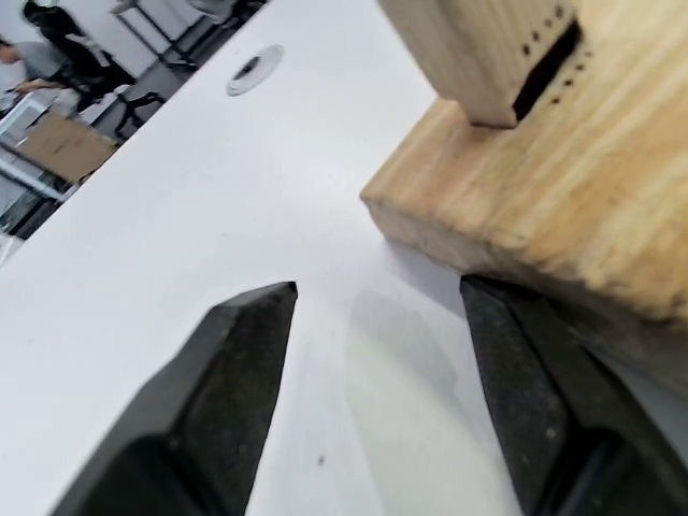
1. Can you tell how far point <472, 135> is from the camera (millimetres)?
92 mm
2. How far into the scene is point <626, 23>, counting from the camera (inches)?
3 in
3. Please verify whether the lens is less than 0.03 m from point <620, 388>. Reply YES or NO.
NO
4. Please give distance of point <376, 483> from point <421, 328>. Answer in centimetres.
5 cm
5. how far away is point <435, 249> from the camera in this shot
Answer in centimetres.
10 cm
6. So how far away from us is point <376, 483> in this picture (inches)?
4 in
